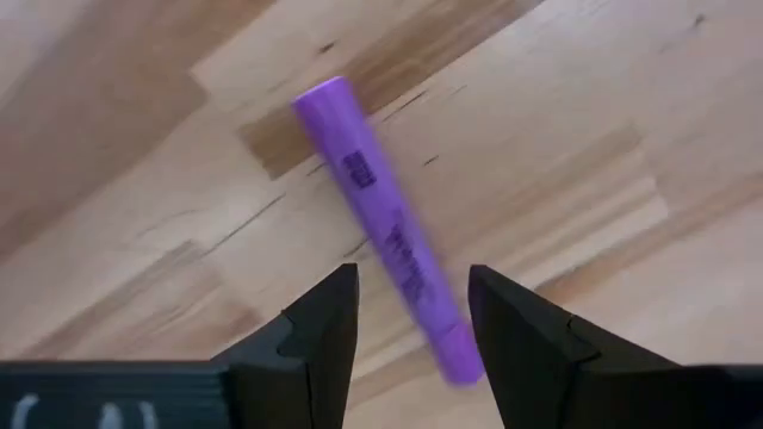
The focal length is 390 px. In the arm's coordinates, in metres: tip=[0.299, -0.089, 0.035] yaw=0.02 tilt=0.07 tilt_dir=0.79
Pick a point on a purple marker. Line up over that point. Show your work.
Purple marker: pixel (384, 229)
Where the gripper would land: (411, 258)
Offset right in the image ~ -0.010 m
Offset up in the image ~ 0.011 m
Image right, in the arm's axes = (cos(yaw), sin(yaw)) = (cos(0.02), sin(0.02)) = (1.000, 0.020)
Image up, in the arm's axes = (-sin(yaw), cos(yaw)) = (-0.020, 1.000)
Move = offset right * image right + offset up * image up = -0.010 * (1.000, 0.020) + 0.011 * (-0.020, 1.000) = (-0.010, 0.011) m
Goal = tip + move = (0.299, -0.089) + (-0.010, 0.011) = (0.289, -0.078) m
Distance to move = sqrt((-0.010)**2 + 0.011**2) = 0.015 m
Lined up before moving (within 0.02 m)? 0.015 < 0.02, so yes
